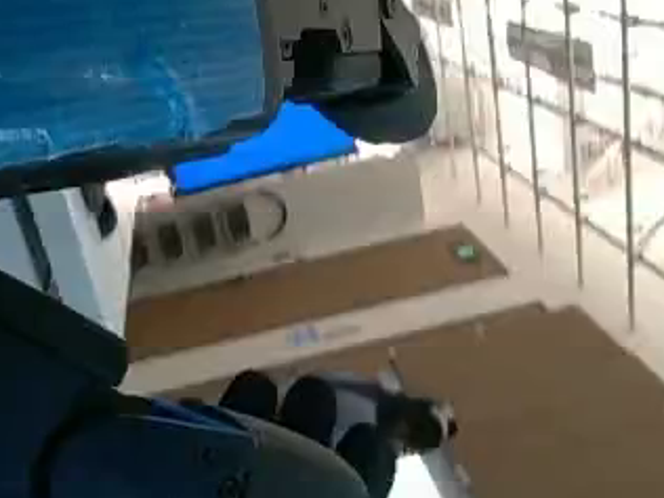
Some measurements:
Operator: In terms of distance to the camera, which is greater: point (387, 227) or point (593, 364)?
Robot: Point (387, 227)
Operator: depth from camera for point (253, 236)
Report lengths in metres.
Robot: 4.48 m
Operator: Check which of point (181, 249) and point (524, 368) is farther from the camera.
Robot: Point (181, 249)
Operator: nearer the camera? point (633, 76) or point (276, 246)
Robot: Point (633, 76)
